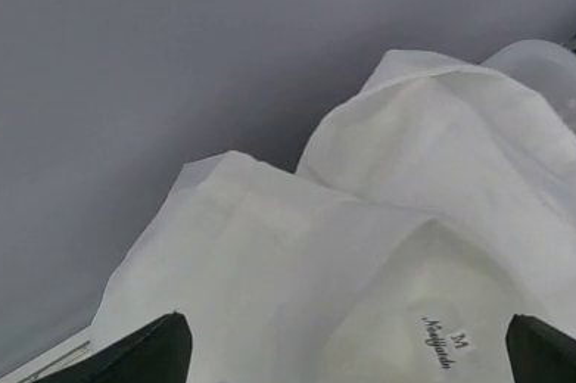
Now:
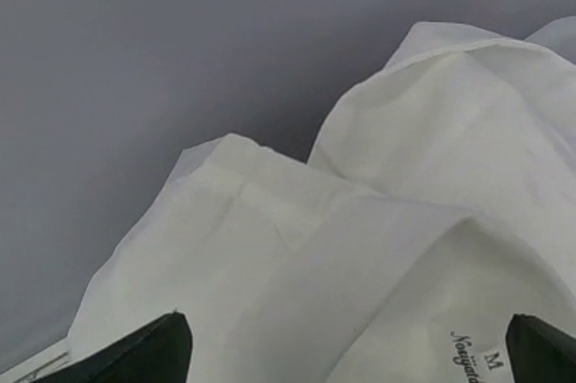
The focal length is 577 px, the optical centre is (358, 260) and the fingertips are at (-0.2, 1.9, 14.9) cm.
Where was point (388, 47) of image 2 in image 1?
[364, 71]
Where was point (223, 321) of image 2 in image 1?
[229, 312]
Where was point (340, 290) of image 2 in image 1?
[327, 278]
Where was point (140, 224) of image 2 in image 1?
[150, 230]
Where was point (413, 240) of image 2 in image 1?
[386, 236]
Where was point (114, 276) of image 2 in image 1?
[130, 275]
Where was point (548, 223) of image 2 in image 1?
[504, 223]
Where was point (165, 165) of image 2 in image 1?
[167, 176]
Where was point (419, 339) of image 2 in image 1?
[394, 324]
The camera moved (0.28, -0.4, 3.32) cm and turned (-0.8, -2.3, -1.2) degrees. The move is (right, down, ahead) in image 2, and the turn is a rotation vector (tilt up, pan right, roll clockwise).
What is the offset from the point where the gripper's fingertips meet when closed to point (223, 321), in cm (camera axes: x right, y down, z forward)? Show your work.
Same point in image 1: (229, 312)
Lens distortion: small
With the camera's turn undone = (229, 312) rotated by (0.8, 2.3, 1.2) degrees = (252, 301)
Disparity in x = 252 − 223 = 29 px
Pixels from centre = 252 − 358 = -106 px
Depth = (focal length × move right − pixels from centre × move ahead) ÷ disparity = (577 × 0.28 − (-106) × 3.32) ÷ 29 = (161.56 − (-351.92)) ÷ 29 = 513.48 ÷ 29 = 17.7 cm
Right of the camera = (x − centre x) × depth ÷ focal length = (223 − 358) × 17.7 ÷ 577 = -4.1 cm
Down from the camera = (y − centre y) × depth ÷ focal length = (321 − 260) × 17.7 ÷ 577 = 1.9 cm
From the fingertips = (right, down, depth) − fingertips = (-4.1, 1.9, 17.7) − (-0.2, 1.9, 14.9) = (-3.9, 0.0, 2.8) cm
Is that point where the fingertips would close? no
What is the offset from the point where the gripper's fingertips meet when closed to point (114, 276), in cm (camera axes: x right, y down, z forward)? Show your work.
Same point in image 1: (130, 275)
Lens distortion: small
With the camera's turn undone = (130, 275) rotated by (0.8, 2.3, 1.2) degrees = (156, 262)
Disparity in x = 156 − 114 = 42 px
Pixels from centre = 156 − 358 = -202 px
Depth = (focal length × move right − pixels from centre × move ahead) ÷ disparity = (577 × 0.28 − (-202) × 3.32) ÷ 42 = (161.56 − (-670.64)) ÷ 42 = 832.2 ÷ 42 = 19.8 cm
Right of the camera = (x − centre x) × depth ÷ focal length = (114 − 358) × 19.8 ÷ 577 = -8.4 cm
Down from the camera = (y − centre y) × depth ÷ focal length = (276 − 260) × 19.8 ÷ 577 = 0.5 cm
From the fingertips = (right, down, depth) − fingertips = (-8.4, 0.5, 19.8) − (-0.2, 1.9, 14.9) = (-8.2, -1.4, 4.9) cm
Is that point where the fingertips would close? no
